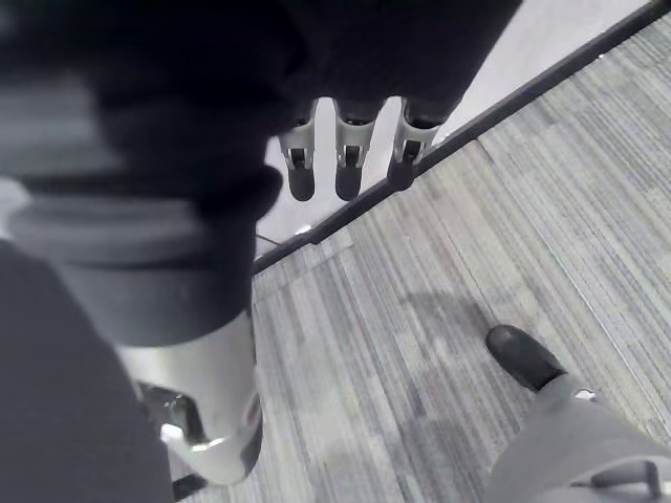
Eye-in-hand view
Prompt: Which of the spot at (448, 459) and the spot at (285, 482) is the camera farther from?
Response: The spot at (285, 482)

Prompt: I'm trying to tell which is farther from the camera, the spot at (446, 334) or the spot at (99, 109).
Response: The spot at (446, 334)

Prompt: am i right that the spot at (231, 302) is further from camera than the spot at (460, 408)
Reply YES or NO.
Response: NO

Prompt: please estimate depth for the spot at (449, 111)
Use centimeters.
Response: 10.3 centimetres

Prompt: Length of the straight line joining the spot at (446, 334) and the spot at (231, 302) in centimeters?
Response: 63.3 centimetres

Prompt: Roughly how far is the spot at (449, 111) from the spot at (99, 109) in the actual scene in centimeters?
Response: 9.7 centimetres

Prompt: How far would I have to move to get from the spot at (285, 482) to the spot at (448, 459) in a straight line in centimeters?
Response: 37.1 centimetres

